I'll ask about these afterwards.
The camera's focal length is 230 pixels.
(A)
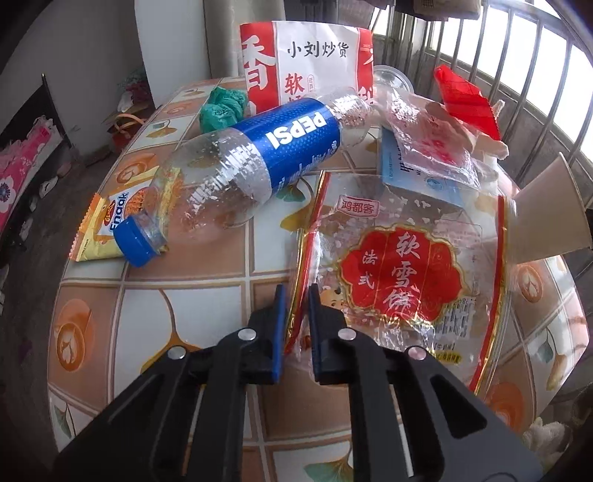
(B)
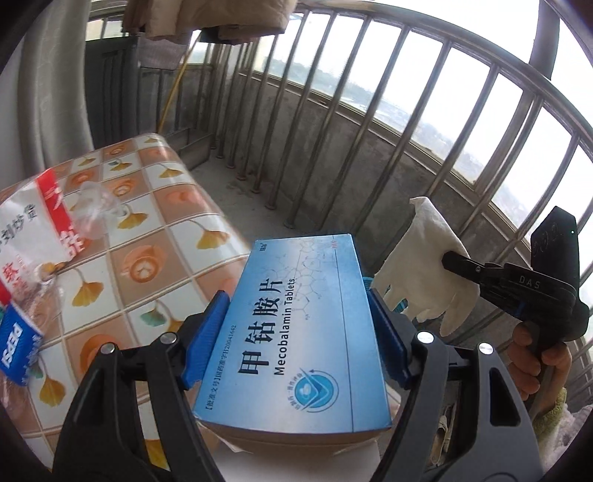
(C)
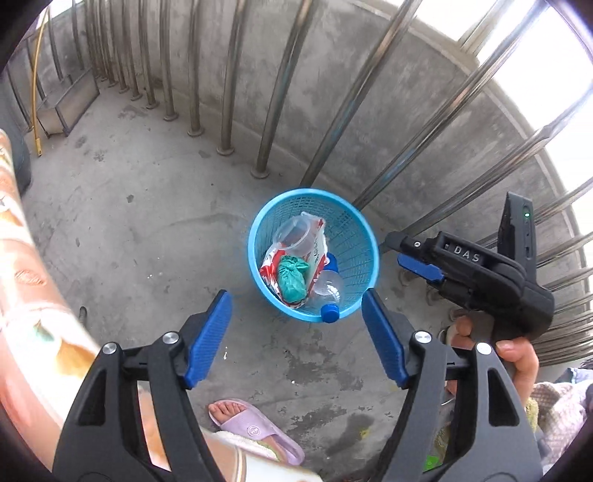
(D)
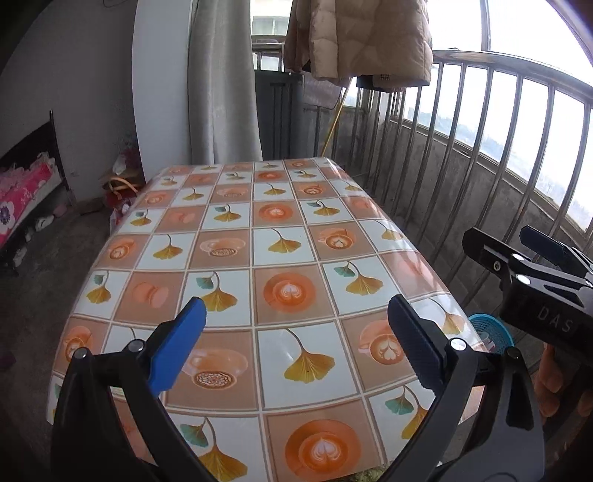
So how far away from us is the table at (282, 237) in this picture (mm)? about 385mm
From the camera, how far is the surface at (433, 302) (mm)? about 268mm
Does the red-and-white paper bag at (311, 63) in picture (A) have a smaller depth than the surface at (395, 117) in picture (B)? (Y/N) Y
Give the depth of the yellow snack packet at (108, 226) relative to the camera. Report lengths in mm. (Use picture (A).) about 150mm
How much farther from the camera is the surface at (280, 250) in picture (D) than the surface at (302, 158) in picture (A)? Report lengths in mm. 202mm
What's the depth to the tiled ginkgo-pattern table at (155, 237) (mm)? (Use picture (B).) about 277mm
